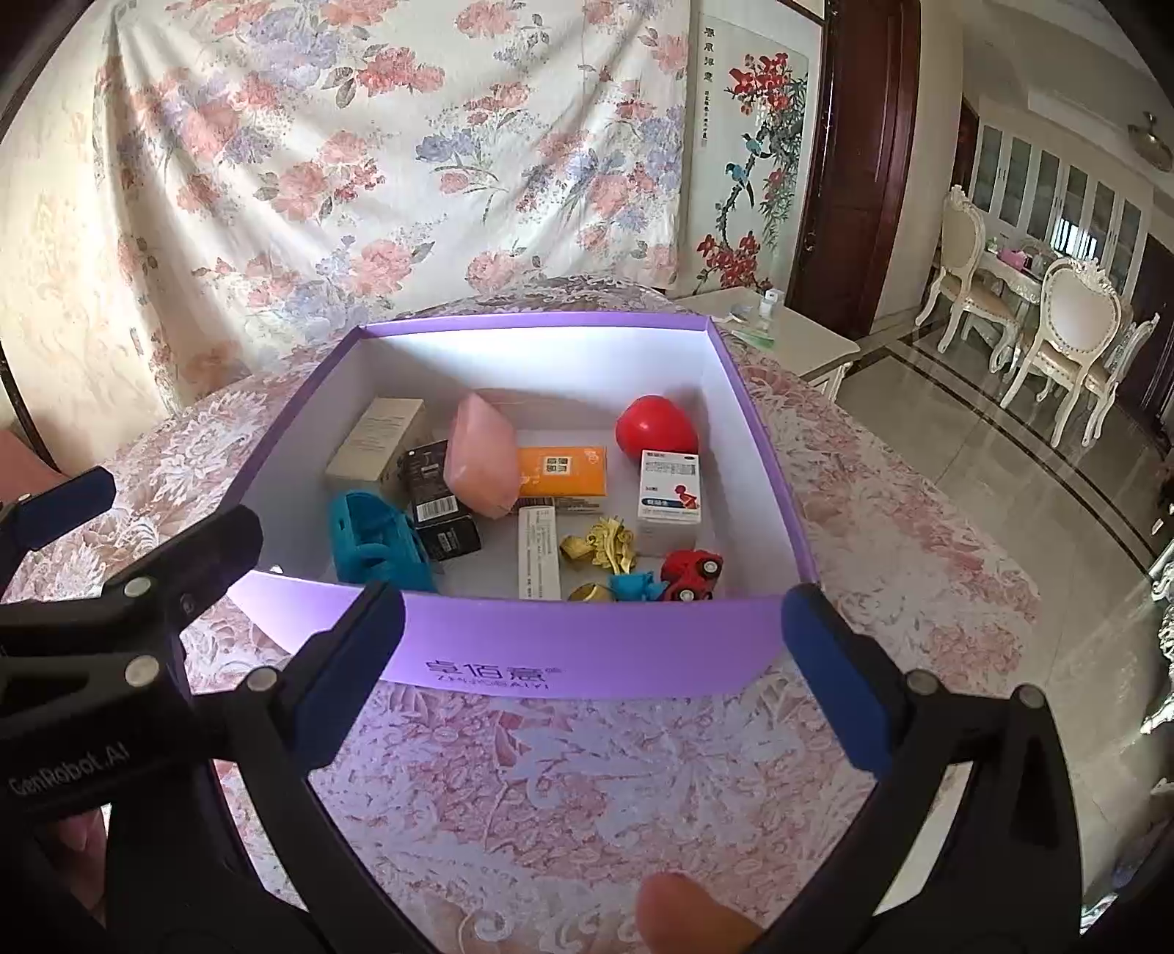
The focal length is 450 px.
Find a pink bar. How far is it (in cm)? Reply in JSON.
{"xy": [481, 456], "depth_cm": 28.0}
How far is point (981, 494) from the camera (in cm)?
141.7
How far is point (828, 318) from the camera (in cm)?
191.2
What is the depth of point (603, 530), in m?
0.302
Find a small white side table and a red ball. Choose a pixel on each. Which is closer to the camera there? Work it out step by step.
Small white side table: pixel (778, 338), depth ≈ 106.5 cm
Red ball: pixel (655, 430), depth ≈ 33.1 cm
Comparison: 33.1 < 106.5
Closer: red ball
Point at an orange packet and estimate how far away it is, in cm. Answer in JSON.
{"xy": [562, 470], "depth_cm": 32.5}
